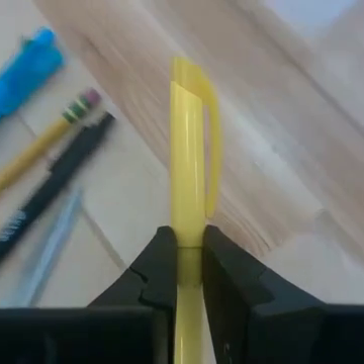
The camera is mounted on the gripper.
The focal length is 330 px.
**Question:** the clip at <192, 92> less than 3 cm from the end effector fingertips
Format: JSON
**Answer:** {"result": false}

